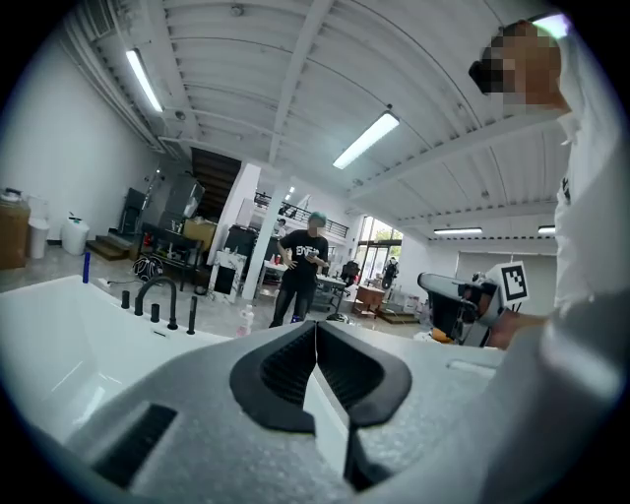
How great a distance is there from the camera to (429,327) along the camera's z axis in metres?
3.455

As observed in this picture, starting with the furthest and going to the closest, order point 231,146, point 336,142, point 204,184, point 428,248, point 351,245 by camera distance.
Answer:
point 351,245 → point 428,248 → point 204,184 → point 231,146 → point 336,142

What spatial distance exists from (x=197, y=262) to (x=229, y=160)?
2365 millimetres

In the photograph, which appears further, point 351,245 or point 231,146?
point 351,245

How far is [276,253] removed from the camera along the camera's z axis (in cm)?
312.1

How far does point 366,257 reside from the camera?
5.465 meters

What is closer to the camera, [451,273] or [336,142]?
[336,142]

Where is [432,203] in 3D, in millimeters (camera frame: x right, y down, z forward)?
(2530, -990, 2654)

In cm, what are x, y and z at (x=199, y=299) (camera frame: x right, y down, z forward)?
(-181.9, 79.8, 192.1)

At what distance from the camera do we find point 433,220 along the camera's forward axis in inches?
122.21

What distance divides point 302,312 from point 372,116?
2.486m

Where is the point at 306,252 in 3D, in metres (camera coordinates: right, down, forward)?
(-0.096, 0.038, 1.621)

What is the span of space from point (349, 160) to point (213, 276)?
2.725 m

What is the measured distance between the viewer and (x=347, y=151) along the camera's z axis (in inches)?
69.00

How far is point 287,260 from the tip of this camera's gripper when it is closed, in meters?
1.563

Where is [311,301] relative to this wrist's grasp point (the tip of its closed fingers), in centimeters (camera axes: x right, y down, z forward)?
(-5.2, 55.1, 153.6)

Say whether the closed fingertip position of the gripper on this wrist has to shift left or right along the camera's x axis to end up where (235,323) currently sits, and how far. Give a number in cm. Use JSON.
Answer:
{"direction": "left", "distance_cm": 108.8}

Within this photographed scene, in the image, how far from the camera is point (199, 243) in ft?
7.331

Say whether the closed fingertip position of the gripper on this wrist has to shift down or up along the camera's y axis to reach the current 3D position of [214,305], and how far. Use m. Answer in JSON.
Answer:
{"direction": "down", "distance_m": 0.821}

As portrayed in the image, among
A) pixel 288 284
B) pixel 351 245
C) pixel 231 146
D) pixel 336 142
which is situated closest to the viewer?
pixel 288 284

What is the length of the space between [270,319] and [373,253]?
4.474 metres

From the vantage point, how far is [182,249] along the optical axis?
2413 millimetres

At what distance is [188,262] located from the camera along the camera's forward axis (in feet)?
7.955

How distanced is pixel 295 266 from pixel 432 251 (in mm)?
4862

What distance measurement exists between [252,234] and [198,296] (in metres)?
1.587

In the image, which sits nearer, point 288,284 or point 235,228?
point 288,284

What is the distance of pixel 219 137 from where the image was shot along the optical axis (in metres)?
2.268
